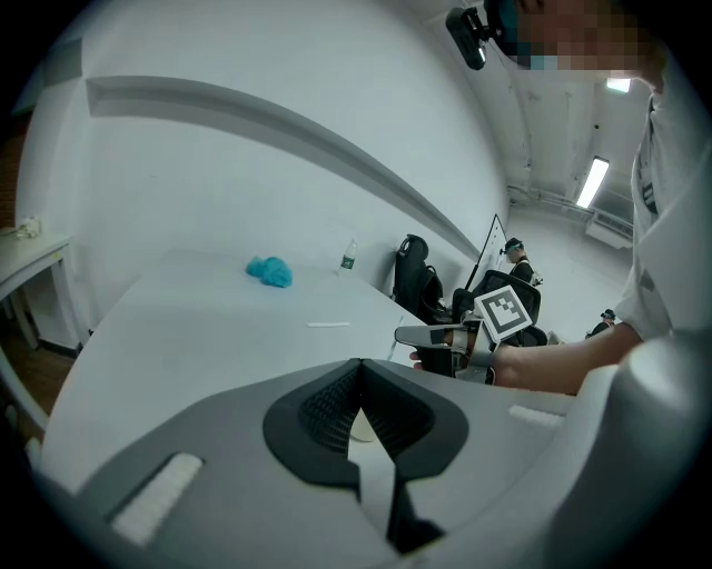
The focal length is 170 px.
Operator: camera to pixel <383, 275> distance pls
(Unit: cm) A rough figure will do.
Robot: 153 centimeters
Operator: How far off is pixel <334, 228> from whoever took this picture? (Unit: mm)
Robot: 1075 millimeters
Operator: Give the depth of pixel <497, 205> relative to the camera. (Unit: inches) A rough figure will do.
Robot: 90 inches
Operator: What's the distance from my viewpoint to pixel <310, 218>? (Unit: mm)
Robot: 960 millimeters
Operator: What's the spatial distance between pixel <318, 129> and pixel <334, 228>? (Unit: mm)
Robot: 588 millimeters
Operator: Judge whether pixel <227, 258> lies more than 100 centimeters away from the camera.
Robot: no
